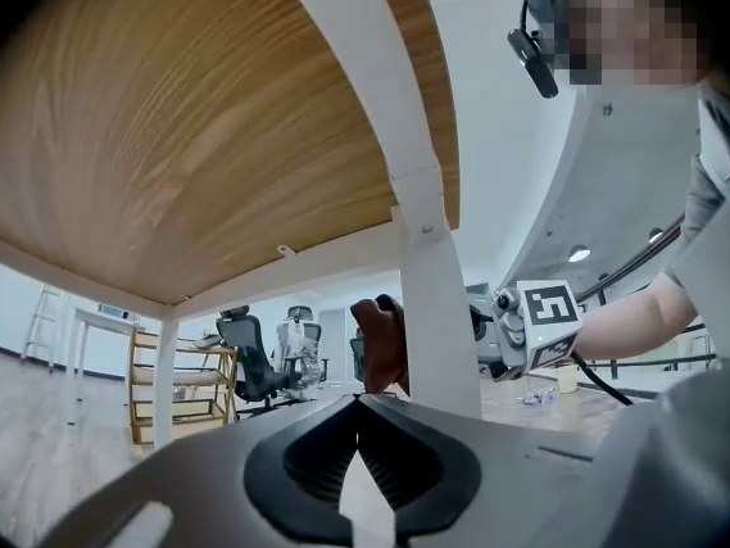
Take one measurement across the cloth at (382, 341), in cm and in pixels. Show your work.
Real span ≈ 8.9 cm
Edge pixels: (375, 300), (390, 383)
Span in pixels = sqrt((390 - 375)^2 + (383 - 300)^2) = 84 px
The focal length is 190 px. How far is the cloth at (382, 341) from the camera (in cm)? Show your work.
Distance = focal length * real span / span in pixels = 190 * 8.9 / 84 = 20.1 cm
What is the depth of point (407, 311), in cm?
15.2
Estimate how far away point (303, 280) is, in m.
0.231
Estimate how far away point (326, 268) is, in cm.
21.8
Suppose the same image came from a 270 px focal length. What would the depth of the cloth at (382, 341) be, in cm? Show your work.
Distance = focal length * real span / span in pixels = 270 * 8.9 / 84 = 28.6 cm
